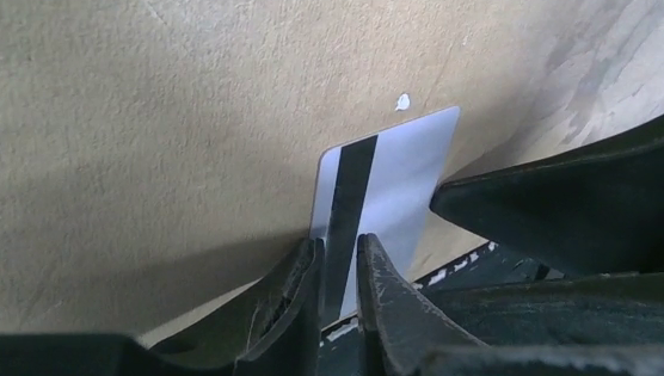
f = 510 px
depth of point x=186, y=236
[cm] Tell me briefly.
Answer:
Point x=186, y=236 lies at roughly 11.9 centimeters from the camera.
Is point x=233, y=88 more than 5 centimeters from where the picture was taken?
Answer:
yes
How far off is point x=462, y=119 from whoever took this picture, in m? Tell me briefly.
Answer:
From the lens, point x=462, y=119 is about 0.164 meters away.
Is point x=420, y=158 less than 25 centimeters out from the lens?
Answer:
yes
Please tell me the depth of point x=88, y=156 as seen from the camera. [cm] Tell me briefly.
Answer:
The depth of point x=88, y=156 is 9.2 centimeters.
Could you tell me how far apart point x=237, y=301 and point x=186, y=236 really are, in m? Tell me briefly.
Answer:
The 3D distance between point x=237, y=301 and point x=186, y=236 comes to 0.030 meters.
